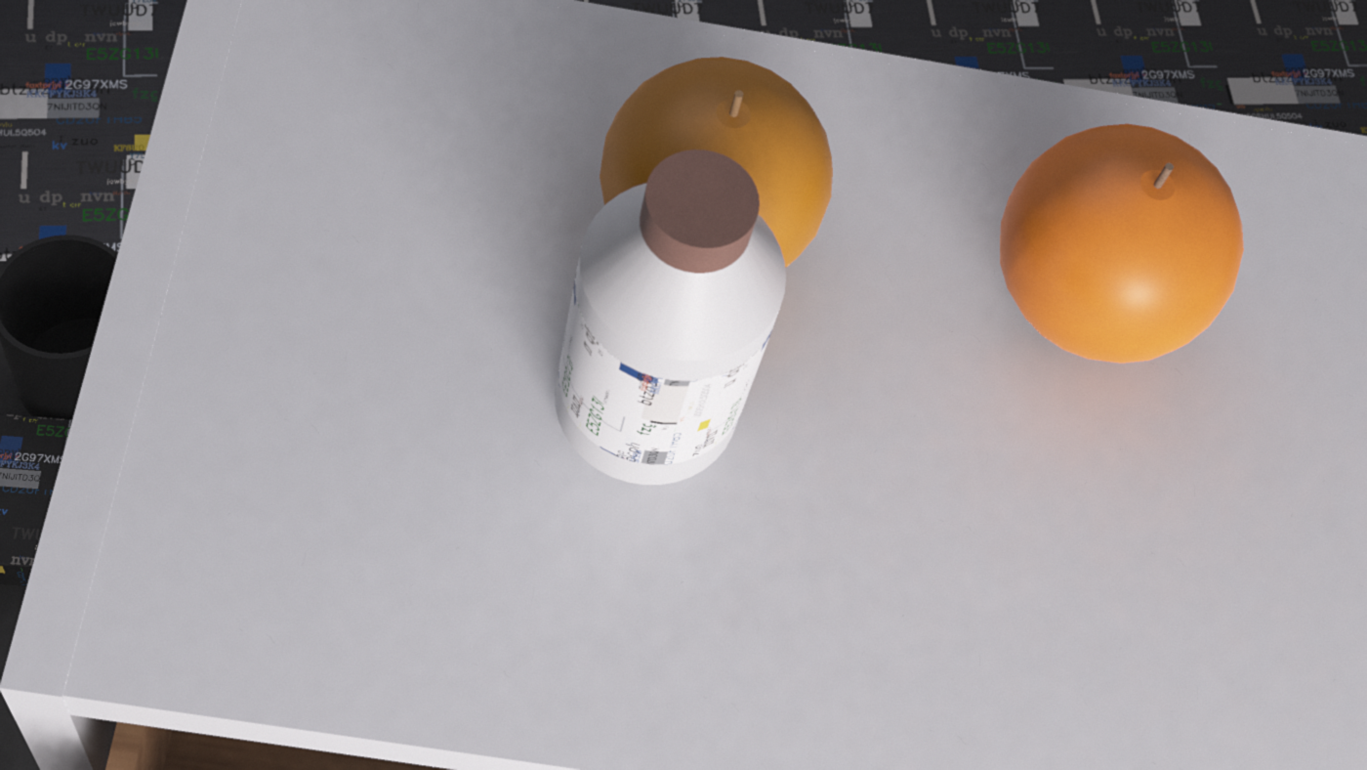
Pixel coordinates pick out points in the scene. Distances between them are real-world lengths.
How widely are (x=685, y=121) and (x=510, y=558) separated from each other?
0.457ft

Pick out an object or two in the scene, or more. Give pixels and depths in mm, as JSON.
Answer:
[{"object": "bottle", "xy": [668, 320], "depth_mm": 539}]

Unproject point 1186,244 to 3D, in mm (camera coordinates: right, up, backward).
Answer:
(150, 42, -606)

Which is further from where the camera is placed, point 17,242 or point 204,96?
point 17,242

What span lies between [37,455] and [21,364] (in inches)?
2.03

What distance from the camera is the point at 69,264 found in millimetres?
1072

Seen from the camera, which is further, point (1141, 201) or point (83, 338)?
point (83, 338)

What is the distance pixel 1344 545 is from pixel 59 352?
2.394 feet

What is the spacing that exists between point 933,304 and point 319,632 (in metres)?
0.22

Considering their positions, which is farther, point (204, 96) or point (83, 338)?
point (83, 338)

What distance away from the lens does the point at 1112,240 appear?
604 mm

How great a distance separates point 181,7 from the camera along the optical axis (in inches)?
81.40

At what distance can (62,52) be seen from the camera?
2024 mm

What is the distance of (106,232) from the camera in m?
1.94

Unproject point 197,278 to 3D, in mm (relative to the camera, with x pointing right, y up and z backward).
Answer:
(-150, 33, -628)

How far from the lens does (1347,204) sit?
70.2 centimetres

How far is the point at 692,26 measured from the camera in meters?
0.70

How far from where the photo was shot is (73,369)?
1.03 metres
